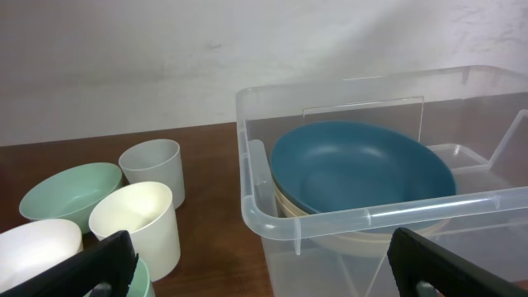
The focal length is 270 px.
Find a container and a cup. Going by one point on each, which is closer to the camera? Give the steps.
Container: at (457, 107), depth ≈ 42.5 cm
Cup: at (134, 210), depth ≈ 29.2 cm
Compare the depths: 29.2 < 42.5
Answer: cup
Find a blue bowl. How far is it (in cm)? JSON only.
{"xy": [349, 165], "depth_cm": 37.5}
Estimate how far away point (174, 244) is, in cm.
28.0
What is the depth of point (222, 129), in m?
0.594
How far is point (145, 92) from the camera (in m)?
0.567
